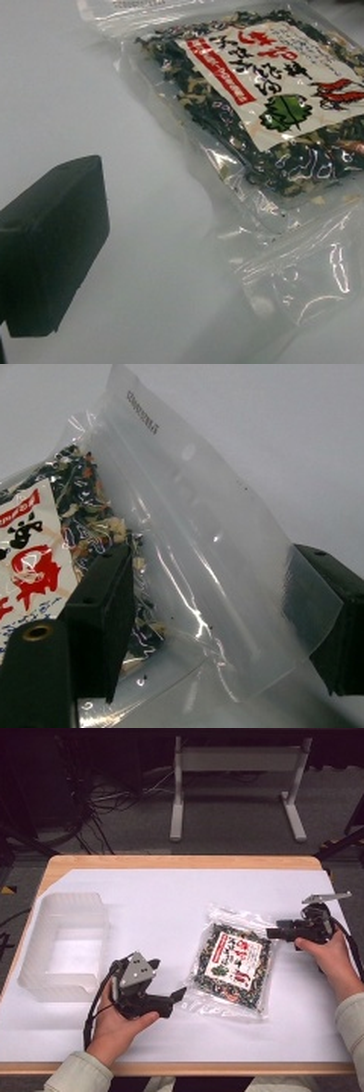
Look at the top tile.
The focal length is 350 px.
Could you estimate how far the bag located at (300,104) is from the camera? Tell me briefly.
That's 208 millimeters.
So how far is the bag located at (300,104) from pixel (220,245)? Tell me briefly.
Estimated: 102 millimeters.
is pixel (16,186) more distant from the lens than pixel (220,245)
yes
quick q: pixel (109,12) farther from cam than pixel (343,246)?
yes
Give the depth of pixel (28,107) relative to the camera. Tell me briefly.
The depth is 242 millimeters.
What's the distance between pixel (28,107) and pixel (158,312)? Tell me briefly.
About 166 millimeters, straight-line.
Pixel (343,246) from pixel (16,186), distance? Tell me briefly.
Around 172 millimeters.
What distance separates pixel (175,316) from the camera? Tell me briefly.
It's about 148 millimeters away.
